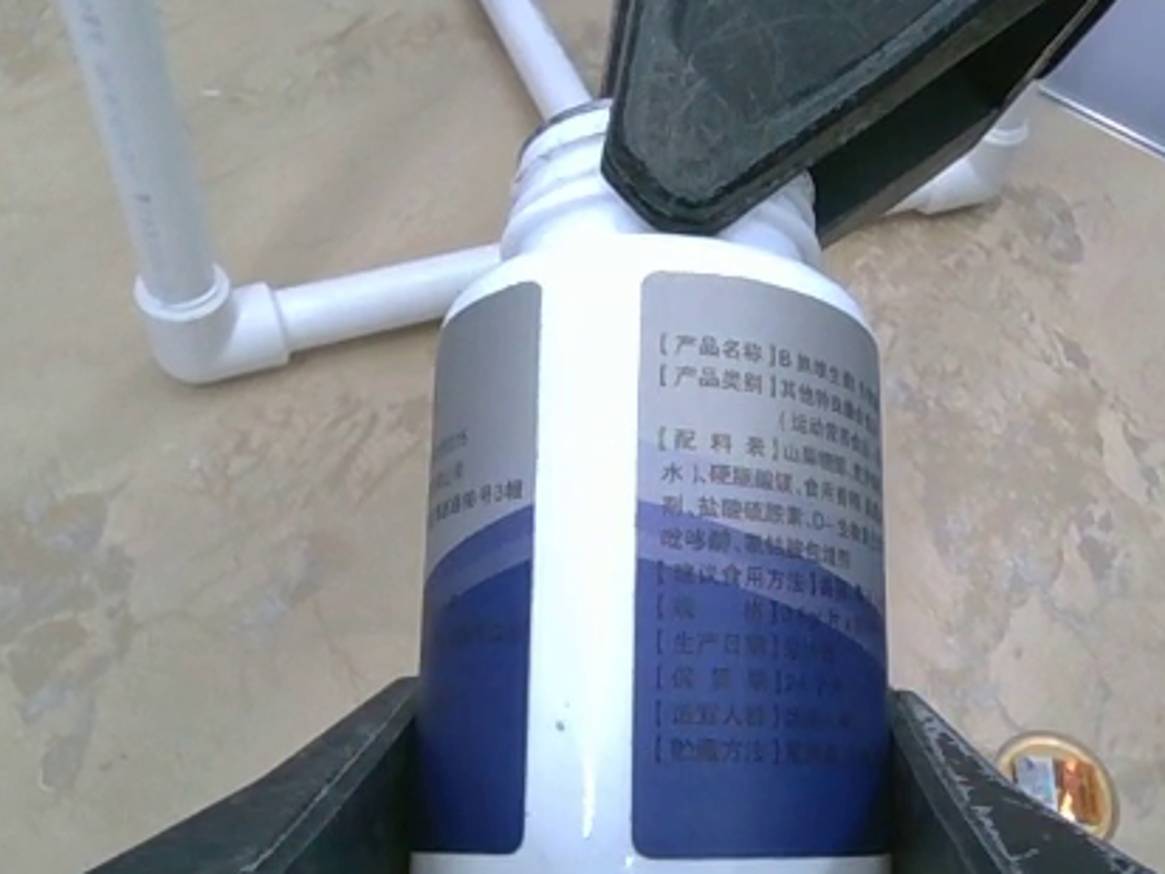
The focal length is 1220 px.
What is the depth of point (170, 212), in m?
0.41
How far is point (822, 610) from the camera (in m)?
0.12
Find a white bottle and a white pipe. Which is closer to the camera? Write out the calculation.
White bottle: pixel (650, 731), depth ≈ 11.0 cm
White pipe: pixel (136, 108), depth ≈ 37.5 cm
Depths: 11.0 < 37.5
Answer: white bottle
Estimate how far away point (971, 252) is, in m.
0.61
